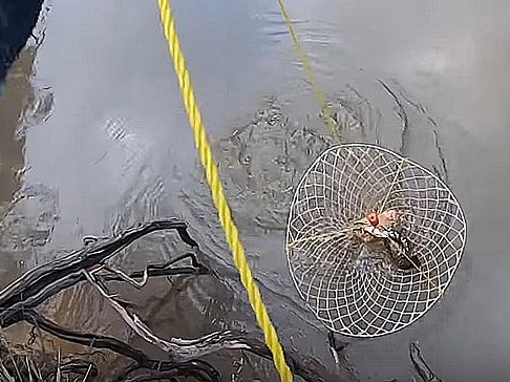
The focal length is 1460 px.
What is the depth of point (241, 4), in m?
5.615
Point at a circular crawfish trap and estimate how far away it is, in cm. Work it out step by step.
Position in the image: (373, 240)
Opposite edges: (368, 146), (375, 335)
Size in pixels = √((375 − 368)² + (335 − 146)²) = 189 px
True size ≈ 60.5 cm
Depth = focal length × true size / size in pixels = 1460 × 60.5 / 189 = 467.4 cm
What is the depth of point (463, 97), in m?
5.278
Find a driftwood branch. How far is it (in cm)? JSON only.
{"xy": [70, 270], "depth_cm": 428.0}
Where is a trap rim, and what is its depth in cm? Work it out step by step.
Position in the image: (407, 162)
Opposite edges: (340, 143), (405, 327)
Size in pixels = √((405 − 340)² + (327 − 143)²) = 195 px
True size ≈ 65.5 cm
Depth = focal length × true size / size in pixels = 1460 × 65.5 / 195 = 490.4 cm
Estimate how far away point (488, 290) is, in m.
4.842
